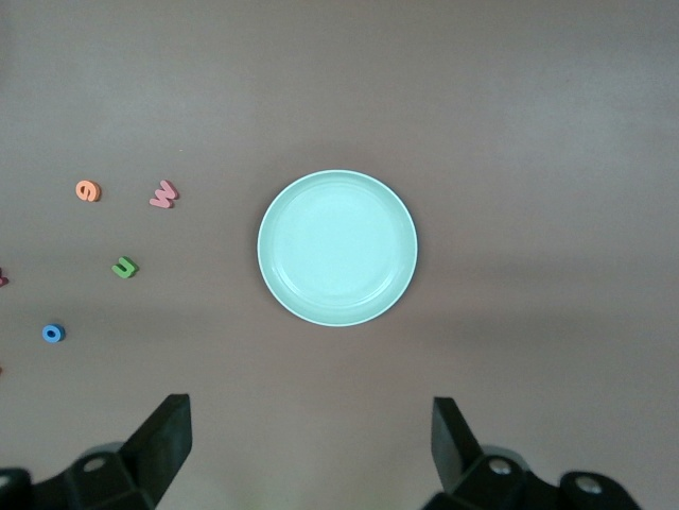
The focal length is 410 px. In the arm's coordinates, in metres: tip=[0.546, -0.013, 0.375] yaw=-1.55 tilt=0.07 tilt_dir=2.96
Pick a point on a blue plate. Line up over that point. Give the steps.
Blue plate: at (337, 238)
Spot straight below the gripper: (334, 249)
Offset right in the image ≈ 0.004 m
Offset up in the image ≈ 0.015 m
Image right, in the arm's axes = (cos(yaw), sin(yaw)) = (cos(-1.55), sin(-1.55)) = (0.021, -1.000)
Image up, in the arm's axes = (-sin(yaw), cos(yaw)) = (1.000, 0.021)
Move = offset right * image right + offset up * image up = 0.004 * (0.021, -1.000) + 0.015 * (1.000, 0.021) = (0.015, -0.004) m
Target = tip + move = (0.546, -0.013) + (0.015, -0.004) = (0.561, -0.017) m
Length of the move = sqrt(0.015^2 + (-0.004)^2) = 0.016 m
Lined up already (within 0.02 m)? 0.016 < 0.02, so yes
